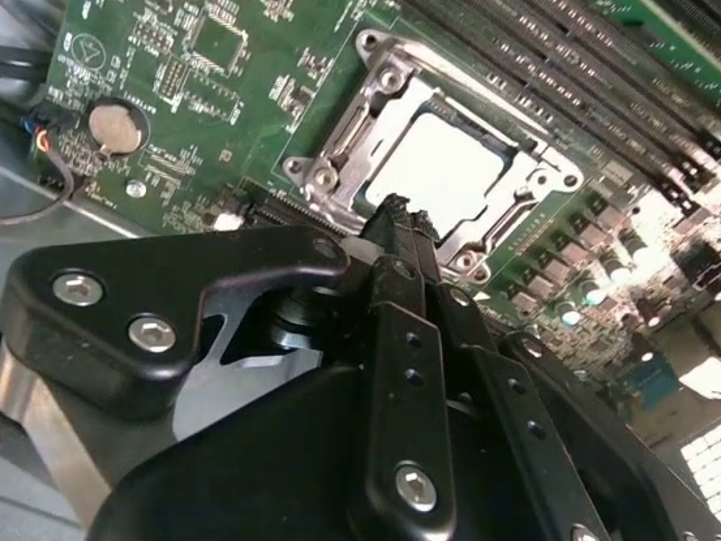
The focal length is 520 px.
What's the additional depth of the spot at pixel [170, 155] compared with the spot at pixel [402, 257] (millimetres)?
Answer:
79 mm.
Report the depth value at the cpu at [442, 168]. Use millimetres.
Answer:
195 mm.
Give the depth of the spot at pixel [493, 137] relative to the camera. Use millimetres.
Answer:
191 mm.
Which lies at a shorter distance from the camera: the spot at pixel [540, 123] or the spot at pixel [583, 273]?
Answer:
The spot at pixel [540, 123].
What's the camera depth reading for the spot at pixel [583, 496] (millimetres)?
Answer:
73 mm.
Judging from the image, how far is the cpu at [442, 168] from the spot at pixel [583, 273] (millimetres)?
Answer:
84 mm.
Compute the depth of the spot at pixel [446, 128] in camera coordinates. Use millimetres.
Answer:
186 mm.
